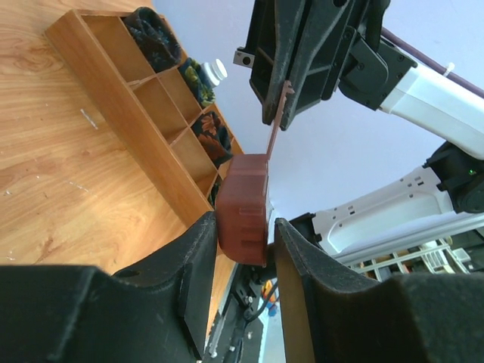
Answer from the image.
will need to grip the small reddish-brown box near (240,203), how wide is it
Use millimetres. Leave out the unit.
22

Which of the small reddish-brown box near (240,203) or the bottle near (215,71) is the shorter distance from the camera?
small reddish-brown box

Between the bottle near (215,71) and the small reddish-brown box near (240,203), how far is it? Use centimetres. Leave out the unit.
50.9

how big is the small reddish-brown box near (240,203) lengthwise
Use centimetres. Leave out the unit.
5.6

